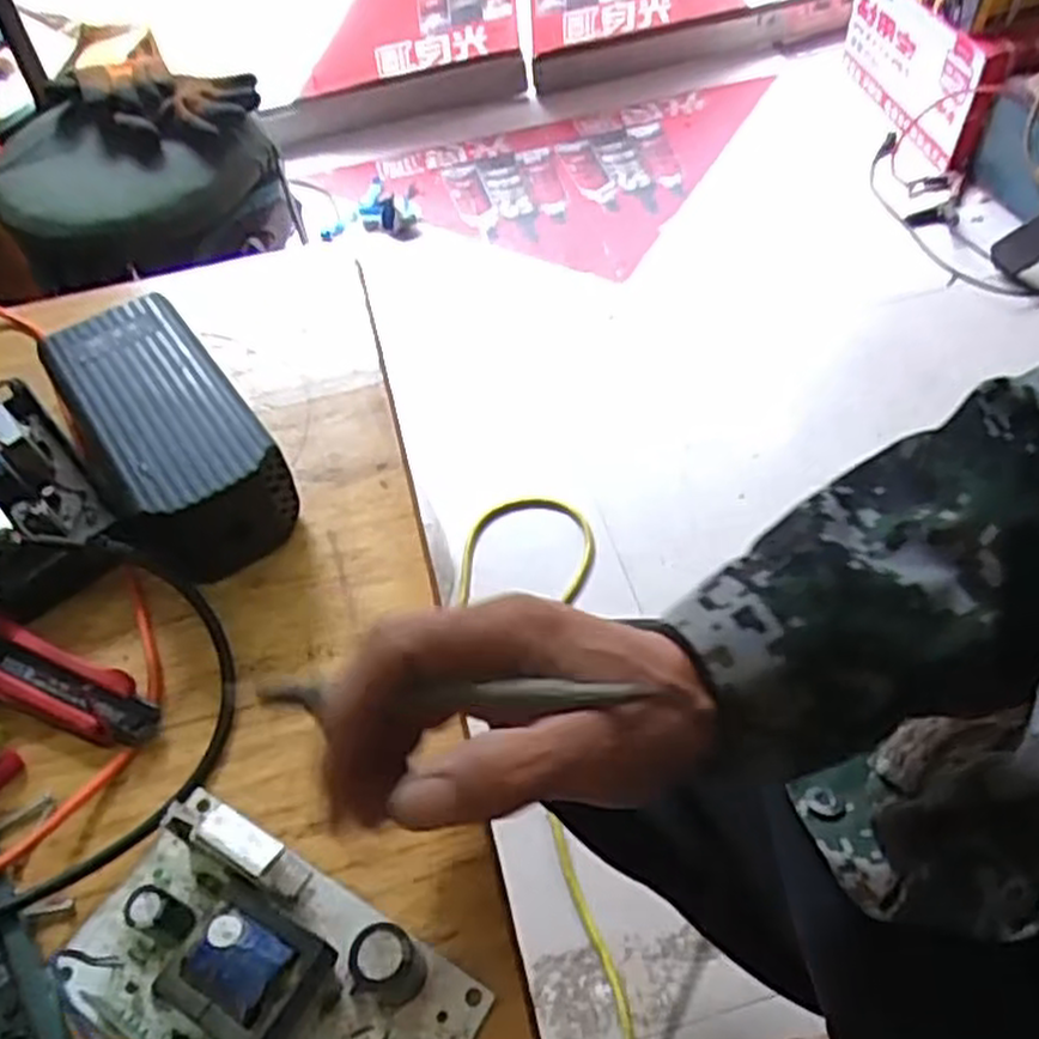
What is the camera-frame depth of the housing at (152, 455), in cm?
46.3
